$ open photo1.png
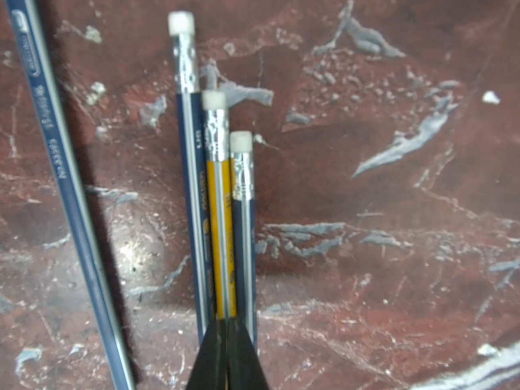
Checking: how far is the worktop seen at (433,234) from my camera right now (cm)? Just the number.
11

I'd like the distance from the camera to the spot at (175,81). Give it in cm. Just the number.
8

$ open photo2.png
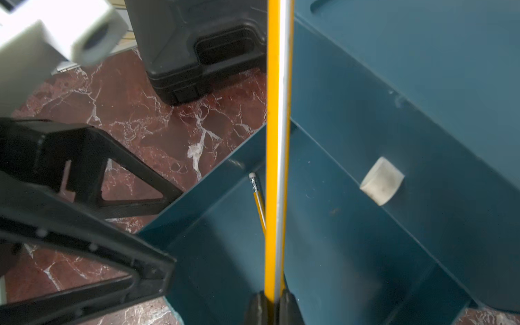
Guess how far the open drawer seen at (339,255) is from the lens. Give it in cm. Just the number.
21

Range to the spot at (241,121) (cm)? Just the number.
36

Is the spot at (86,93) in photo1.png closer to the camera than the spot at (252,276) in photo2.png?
Yes

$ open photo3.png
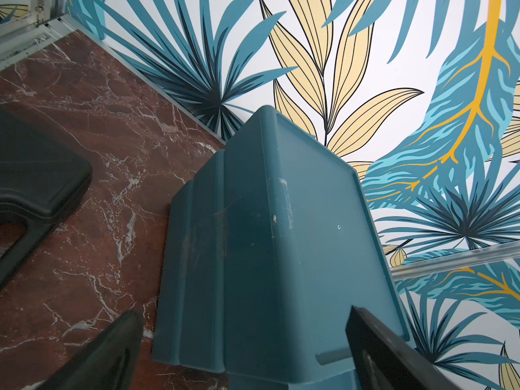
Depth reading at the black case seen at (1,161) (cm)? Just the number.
18

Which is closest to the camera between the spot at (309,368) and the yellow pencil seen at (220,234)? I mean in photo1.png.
yellow pencil seen at (220,234)

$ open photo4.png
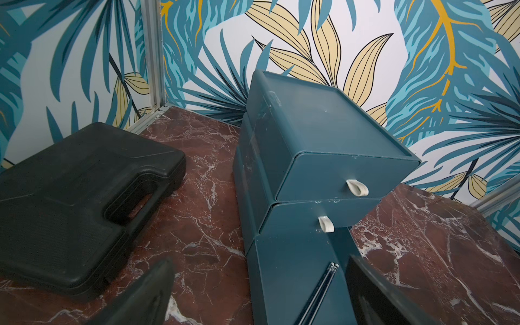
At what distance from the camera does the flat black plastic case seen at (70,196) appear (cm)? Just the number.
24

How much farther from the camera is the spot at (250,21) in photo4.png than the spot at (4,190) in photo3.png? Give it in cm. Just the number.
29

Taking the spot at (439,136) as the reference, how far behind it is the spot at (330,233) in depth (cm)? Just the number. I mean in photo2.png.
12

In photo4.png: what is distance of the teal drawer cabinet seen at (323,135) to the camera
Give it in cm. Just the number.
21

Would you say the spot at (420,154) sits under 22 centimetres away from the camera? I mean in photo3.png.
No

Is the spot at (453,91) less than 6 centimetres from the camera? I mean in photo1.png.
No

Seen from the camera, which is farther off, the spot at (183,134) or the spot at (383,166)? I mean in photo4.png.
spot at (183,134)

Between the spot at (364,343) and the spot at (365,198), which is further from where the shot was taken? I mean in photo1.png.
spot at (364,343)

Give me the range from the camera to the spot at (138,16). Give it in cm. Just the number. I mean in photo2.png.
36

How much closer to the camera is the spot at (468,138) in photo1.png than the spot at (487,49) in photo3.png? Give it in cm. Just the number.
27

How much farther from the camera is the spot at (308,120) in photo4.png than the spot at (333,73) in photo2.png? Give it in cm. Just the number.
10

